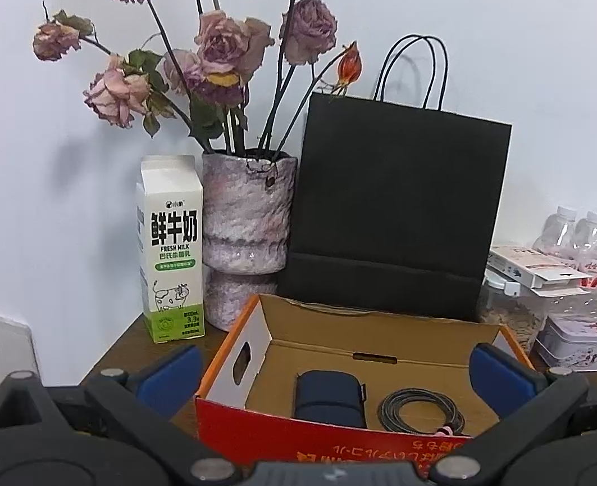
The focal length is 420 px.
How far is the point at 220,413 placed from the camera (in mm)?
318

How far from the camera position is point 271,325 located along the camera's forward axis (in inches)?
21.36

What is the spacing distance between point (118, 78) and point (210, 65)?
98mm

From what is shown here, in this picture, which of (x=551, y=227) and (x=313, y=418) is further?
(x=551, y=227)

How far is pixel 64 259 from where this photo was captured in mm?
702

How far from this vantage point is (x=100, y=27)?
579 millimetres

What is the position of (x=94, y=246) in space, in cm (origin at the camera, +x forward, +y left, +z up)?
(68.6, 36.5, -0.5)

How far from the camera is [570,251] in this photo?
57.5 cm

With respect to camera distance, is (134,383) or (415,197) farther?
(415,197)

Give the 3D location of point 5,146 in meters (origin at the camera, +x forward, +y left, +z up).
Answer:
(0.655, 0.577, 0.185)

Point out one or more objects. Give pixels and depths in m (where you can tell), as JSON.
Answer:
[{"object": "black paper bag", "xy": [393, 207], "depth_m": 0.502}, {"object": "milk carton", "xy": [169, 251], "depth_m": 0.492}, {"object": "coiled grey cable", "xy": [421, 409]}, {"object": "dark blue pouch", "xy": [330, 390], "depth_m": 0.417}]

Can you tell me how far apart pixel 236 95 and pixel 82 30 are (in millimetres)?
234

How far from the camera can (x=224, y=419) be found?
0.319 meters

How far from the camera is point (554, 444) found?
57 mm

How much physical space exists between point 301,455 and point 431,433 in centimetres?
15.6

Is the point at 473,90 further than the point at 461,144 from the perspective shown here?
Yes

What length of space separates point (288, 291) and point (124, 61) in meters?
0.344

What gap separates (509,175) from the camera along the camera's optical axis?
1.893ft
